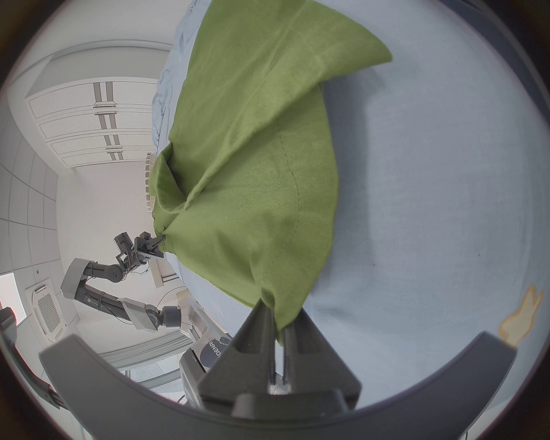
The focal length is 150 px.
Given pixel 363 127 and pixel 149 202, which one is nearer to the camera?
pixel 363 127

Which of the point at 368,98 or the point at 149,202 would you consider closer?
the point at 368,98

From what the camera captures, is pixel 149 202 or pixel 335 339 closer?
pixel 335 339

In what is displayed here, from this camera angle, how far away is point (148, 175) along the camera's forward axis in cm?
42.7

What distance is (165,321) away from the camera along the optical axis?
377 mm

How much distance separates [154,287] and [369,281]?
3.661 m

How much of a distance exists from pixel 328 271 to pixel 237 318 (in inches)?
6.35

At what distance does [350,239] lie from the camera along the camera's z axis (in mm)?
63

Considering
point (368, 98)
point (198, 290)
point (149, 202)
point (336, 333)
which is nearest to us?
point (368, 98)

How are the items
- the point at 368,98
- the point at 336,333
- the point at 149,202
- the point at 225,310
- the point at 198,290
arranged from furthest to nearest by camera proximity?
the point at 149,202
the point at 198,290
the point at 225,310
the point at 336,333
the point at 368,98

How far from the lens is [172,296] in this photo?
2651mm

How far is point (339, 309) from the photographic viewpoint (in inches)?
2.74

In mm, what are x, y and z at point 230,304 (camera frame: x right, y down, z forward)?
(-58, 111, 177)

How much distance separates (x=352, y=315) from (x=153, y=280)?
11.799ft

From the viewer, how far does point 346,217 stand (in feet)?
0.209

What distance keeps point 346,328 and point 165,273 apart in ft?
12.197

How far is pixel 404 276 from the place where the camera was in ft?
0.153

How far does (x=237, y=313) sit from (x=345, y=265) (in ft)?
0.529

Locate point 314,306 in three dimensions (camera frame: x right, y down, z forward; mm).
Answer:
(25, 52, 82)

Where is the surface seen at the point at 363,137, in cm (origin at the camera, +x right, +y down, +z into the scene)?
(3.8, -3.5, 5.2)

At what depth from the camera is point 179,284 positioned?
2873mm

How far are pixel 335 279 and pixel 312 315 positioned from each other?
34 mm

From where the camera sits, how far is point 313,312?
0.083 m
